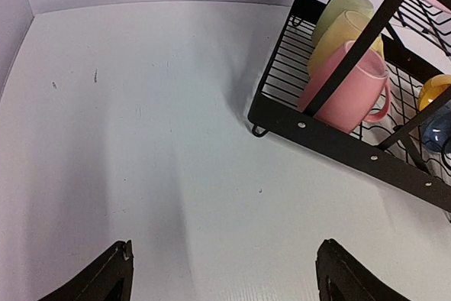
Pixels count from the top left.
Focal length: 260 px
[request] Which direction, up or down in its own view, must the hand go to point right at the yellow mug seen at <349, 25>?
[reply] Up
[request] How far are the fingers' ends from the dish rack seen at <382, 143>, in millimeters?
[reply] 231 mm
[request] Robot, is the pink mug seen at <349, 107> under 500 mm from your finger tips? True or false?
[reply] True
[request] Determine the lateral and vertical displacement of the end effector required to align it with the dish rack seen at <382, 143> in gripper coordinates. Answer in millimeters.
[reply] Right 169 mm, down 36 mm
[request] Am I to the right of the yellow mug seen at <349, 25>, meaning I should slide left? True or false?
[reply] False
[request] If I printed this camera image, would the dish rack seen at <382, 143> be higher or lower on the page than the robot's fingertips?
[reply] Higher
